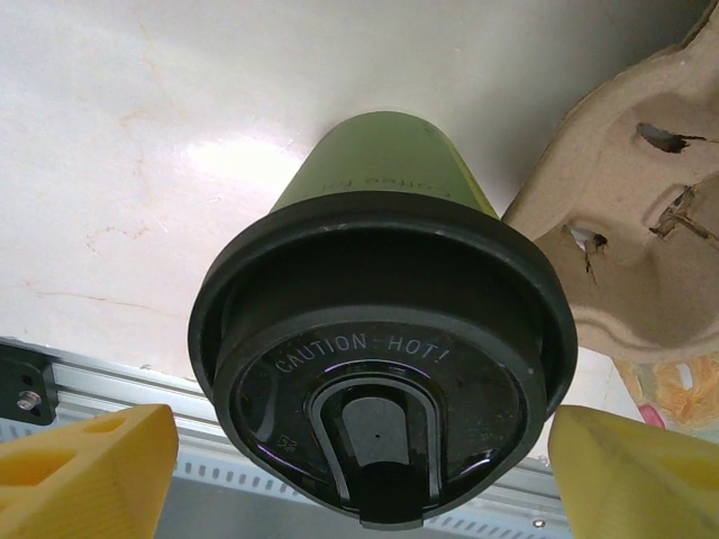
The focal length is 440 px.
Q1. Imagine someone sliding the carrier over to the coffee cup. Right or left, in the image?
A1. left

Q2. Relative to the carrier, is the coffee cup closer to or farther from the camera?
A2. closer

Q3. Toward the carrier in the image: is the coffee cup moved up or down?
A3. up

